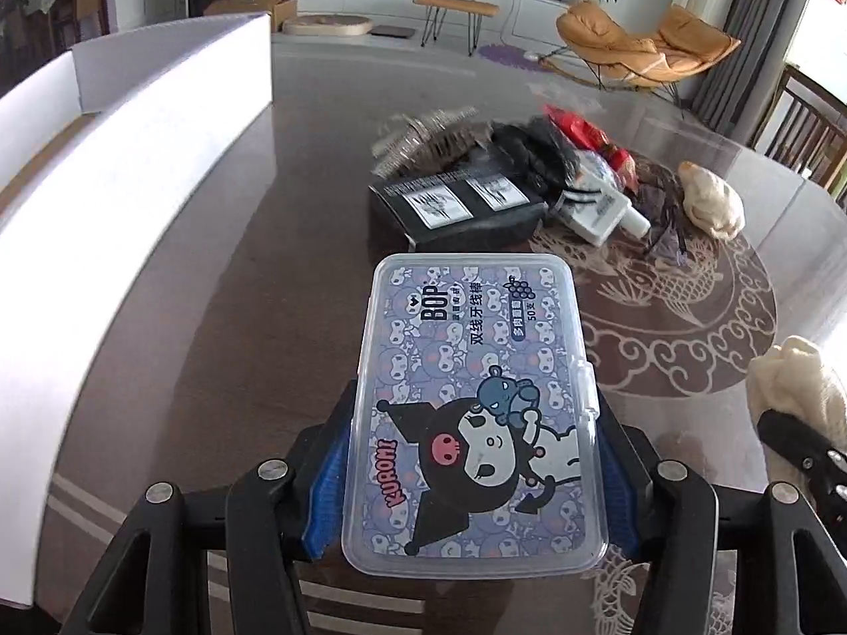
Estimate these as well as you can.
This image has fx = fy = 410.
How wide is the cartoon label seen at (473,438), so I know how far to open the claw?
5.1 cm
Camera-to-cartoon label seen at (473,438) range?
9.3 cm
